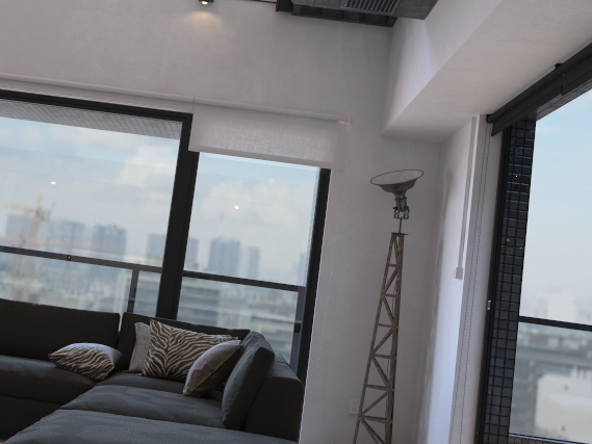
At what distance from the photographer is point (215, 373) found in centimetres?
456

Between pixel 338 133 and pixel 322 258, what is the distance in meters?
0.83

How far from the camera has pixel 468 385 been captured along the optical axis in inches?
199

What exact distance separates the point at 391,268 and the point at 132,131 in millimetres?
1939

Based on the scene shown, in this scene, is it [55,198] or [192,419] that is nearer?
[192,419]

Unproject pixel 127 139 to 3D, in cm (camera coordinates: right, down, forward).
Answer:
(-113, -55, 612)

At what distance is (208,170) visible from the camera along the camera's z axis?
6.14 m

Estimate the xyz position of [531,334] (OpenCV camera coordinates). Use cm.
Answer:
(177, 84, 723)

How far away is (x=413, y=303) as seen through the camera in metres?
6.08

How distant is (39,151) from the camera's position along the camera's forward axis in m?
6.08

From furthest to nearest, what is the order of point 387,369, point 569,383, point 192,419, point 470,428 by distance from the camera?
1. point 569,383
2. point 387,369
3. point 470,428
4. point 192,419

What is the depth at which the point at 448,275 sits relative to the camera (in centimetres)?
547

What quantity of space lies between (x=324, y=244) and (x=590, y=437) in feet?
8.90

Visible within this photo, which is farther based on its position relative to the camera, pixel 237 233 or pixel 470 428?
pixel 237 233

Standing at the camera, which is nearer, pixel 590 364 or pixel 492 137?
pixel 492 137

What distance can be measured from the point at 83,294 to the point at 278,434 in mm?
2630

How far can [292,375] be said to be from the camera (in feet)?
13.0

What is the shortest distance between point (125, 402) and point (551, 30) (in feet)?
7.52

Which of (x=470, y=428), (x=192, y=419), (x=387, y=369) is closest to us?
(x=192, y=419)

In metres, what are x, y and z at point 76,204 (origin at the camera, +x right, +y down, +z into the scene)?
(-1.46, -0.12, 6.07)

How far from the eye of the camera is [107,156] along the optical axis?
611cm

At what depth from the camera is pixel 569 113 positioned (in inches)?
1679

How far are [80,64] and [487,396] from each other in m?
3.30
